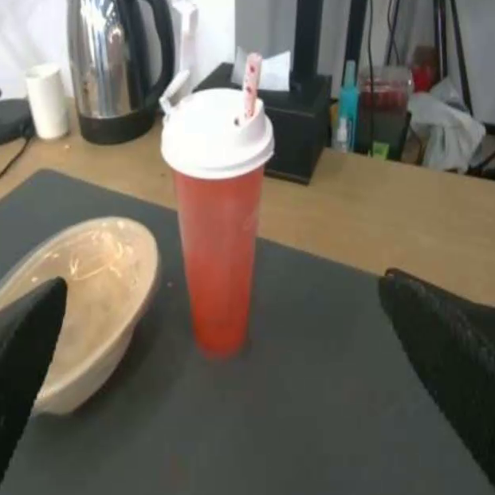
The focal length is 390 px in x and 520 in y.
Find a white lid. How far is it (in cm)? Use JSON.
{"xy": [204, 145], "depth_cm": 28.5}
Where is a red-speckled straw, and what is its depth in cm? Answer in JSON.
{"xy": [252, 97], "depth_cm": 27.8}
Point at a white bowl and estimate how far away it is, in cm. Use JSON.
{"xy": [106, 258], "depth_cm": 44.1}
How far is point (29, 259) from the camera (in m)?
0.413
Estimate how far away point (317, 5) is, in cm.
71.1
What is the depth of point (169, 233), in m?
0.548
